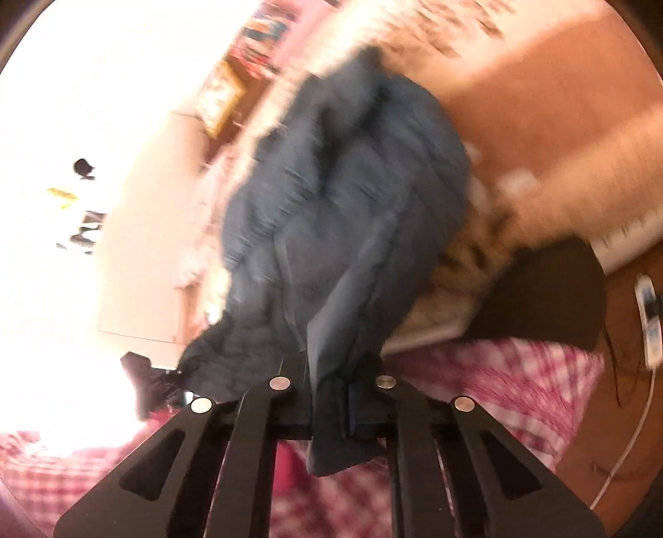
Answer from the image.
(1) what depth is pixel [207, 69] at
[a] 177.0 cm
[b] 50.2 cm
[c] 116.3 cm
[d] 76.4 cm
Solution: c
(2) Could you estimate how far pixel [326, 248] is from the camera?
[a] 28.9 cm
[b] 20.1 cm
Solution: a
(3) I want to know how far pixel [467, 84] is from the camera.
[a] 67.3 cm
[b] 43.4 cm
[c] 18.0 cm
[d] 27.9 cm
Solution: c
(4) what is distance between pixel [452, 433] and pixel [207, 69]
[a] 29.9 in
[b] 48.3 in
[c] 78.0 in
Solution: c
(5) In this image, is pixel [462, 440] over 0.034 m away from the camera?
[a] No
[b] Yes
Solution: b
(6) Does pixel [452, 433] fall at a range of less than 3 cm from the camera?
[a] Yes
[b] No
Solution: b
